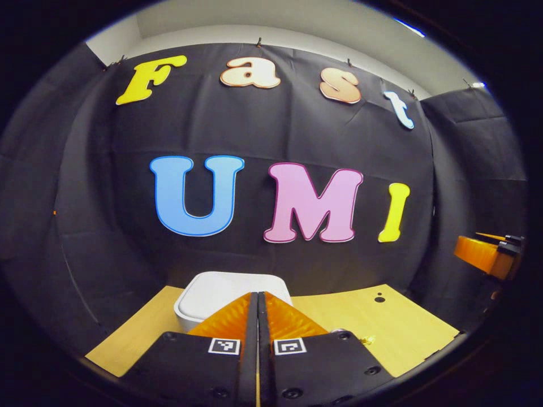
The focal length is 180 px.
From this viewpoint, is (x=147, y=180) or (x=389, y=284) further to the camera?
(x=389, y=284)

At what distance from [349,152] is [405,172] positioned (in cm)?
32.3

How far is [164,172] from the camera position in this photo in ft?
1.743

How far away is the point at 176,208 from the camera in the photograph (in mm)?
562

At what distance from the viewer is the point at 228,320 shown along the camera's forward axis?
88mm

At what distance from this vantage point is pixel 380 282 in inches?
29.27

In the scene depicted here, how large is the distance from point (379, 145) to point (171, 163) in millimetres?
806

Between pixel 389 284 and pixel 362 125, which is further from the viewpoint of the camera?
pixel 389 284

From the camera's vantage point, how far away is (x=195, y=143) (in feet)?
1.775

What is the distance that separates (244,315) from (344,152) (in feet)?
2.186

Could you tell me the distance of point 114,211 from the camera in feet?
1.721

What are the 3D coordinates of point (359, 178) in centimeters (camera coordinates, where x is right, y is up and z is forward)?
(33.6, 10.7, 62.6)

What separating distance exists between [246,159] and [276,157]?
0.330 ft

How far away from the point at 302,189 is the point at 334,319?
58.3 cm

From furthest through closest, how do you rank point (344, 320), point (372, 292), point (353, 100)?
point (372, 292), point (353, 100), point (344, 320)

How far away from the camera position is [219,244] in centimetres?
61.4

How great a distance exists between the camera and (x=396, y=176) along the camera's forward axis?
64.8 centimetres

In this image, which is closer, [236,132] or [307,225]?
[236,132]

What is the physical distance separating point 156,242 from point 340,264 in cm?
75.5

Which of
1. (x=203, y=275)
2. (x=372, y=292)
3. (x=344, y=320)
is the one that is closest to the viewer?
(x=203, y=275)

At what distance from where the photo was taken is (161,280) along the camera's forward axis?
2.011 ft

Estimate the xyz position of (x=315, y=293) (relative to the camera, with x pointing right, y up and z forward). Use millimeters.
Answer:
(211, -463, 718)

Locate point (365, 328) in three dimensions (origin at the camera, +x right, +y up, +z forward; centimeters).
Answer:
(36.1, -51.5, 44.4)
